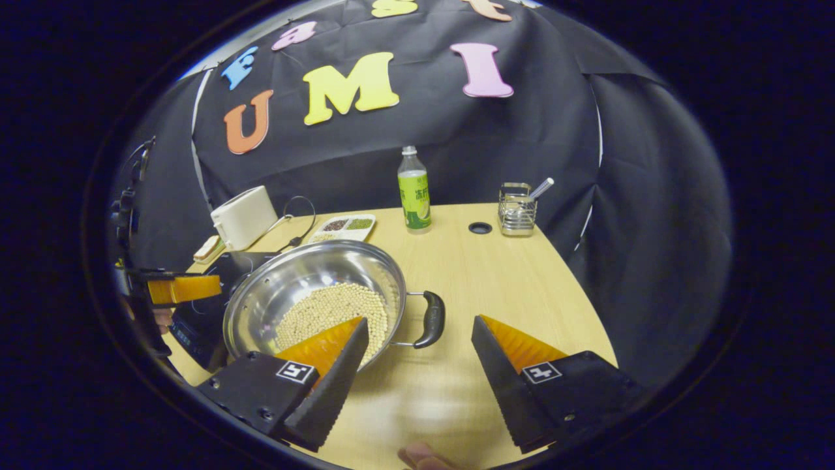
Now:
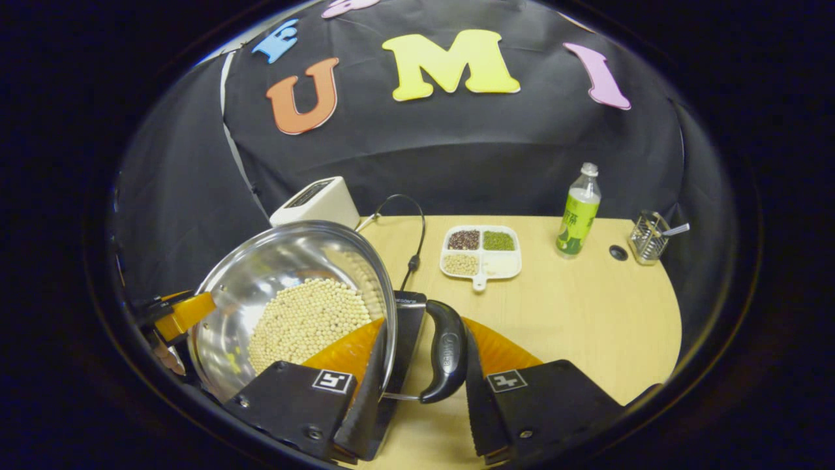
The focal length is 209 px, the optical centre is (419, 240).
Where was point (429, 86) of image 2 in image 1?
[329, 111]
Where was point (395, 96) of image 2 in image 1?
[306, 122]
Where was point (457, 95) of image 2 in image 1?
[350, 115]
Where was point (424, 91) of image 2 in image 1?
[325, 115]
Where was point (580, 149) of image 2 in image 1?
[458, 144]
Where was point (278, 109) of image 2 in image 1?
[230, 132]
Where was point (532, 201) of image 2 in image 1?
hidden
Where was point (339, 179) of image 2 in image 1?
[261, 187]
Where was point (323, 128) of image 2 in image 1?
[258, 149]
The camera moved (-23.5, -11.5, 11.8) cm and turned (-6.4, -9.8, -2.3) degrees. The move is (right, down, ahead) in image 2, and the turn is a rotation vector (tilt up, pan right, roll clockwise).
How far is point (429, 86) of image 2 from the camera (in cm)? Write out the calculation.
Match in image 1: (329, 111)
Lens distortion: too large to triangulate
Depth by eye: about 44.0 cm
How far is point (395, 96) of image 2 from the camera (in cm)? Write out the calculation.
Match in image 1: (306, 122)
Lens distortion: too large to triangulate
Depth by eye: about 47.0 cm
